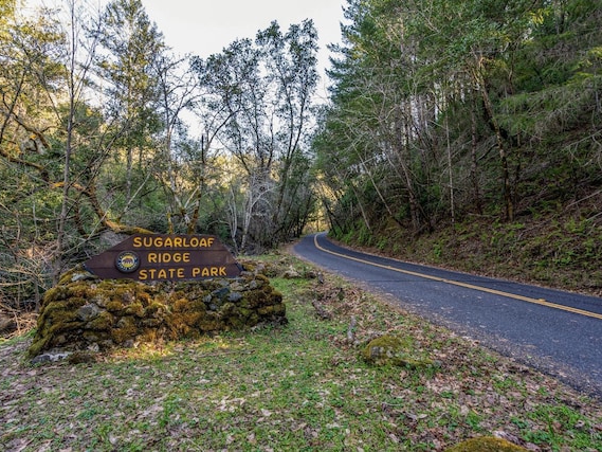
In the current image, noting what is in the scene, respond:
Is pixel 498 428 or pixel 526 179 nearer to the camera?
pixel 498 428

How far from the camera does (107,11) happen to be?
6246mm

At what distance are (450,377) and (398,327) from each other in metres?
1.55

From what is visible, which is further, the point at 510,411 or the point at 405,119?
the point at 405,119

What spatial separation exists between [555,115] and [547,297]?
17.7ft

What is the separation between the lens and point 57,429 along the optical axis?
2.47 meters

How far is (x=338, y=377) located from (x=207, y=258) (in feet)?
9.84

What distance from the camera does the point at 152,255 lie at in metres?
4.78

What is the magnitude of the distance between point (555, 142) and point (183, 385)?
47.3ft

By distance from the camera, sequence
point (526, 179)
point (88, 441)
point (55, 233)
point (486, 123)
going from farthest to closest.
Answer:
point (486, 123)
point (526, 179)
point (55, 233)
point (88, 441)

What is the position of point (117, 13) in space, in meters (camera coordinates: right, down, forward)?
(-6.00, -6.95, 9.24)

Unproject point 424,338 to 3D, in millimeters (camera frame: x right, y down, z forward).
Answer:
(1842, 1681, 4437)

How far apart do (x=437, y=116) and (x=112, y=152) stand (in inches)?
591

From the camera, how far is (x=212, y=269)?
205 inches

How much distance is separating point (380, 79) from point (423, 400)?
1216 centimetres

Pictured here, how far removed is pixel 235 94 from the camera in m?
14.1

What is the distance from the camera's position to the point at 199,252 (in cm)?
513

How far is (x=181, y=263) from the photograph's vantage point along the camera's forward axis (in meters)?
4.97

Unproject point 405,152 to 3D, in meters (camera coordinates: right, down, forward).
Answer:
(5.10, -3.58, 14.49)

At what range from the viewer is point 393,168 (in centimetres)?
1509

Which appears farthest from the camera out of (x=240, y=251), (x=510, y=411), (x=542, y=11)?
(x=240, y=251)

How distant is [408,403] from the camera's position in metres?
2.88
